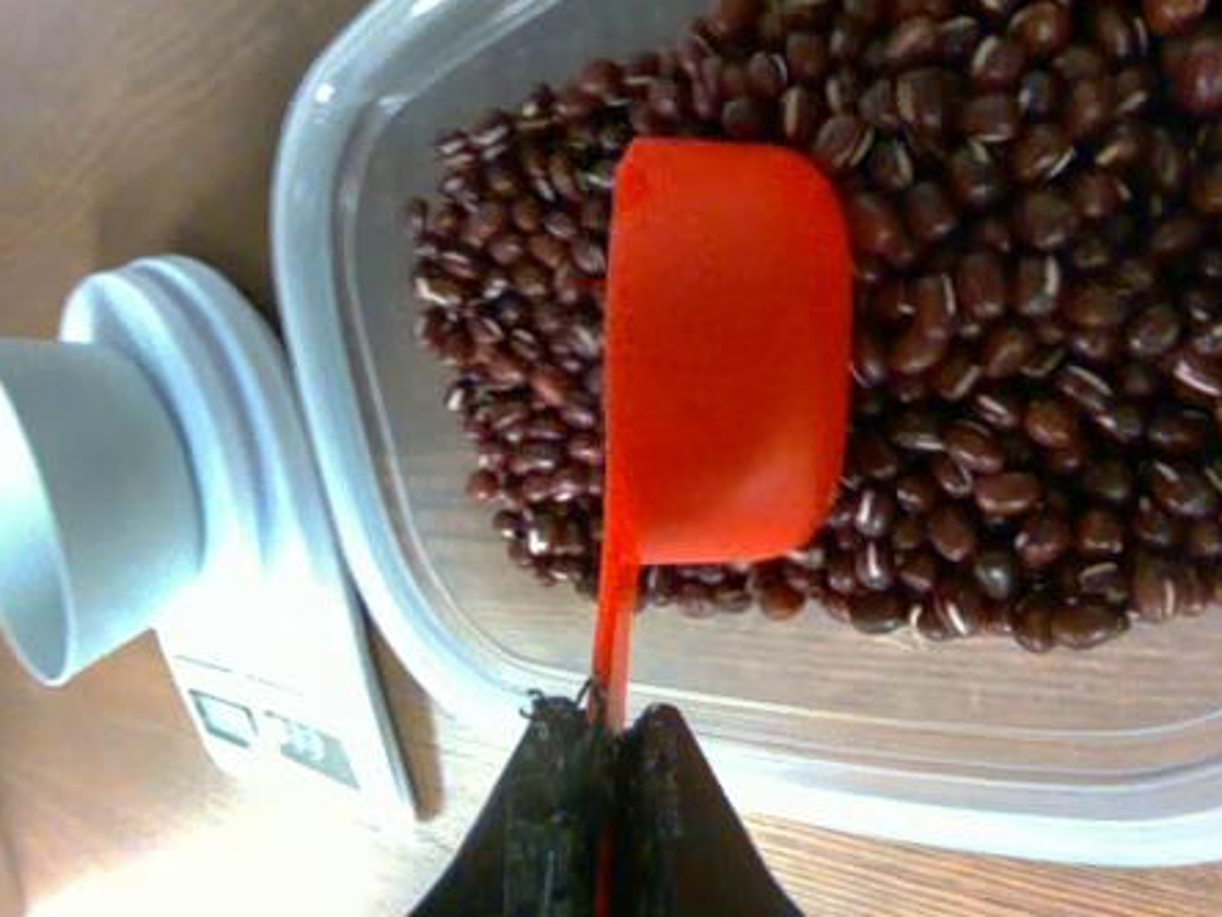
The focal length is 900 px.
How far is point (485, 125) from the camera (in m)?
0.150
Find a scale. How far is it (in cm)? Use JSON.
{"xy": [257, 615], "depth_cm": 32.1}
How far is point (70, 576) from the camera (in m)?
0.258
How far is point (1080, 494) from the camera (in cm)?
11.2
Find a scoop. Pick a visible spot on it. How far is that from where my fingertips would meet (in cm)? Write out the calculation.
Where the fingertips would meet: at (623, 748), depth ~ 9.5 cm
Scoop: at (727, 312), depth ~ 10.1 cm
Ahead = object depth - fingertip depth = 10.1 - 9.5 = 0.6 cm
Right of the fingertips ~ 1.2 cm
Down from the fingertips ~ -4.7 cm
Straight-line distance = sqrt(ahead**2 + right**2 + down**2) = sqrt(0.6**2 + 1.2**2 + (-4.7)**2) = 4.9 cm
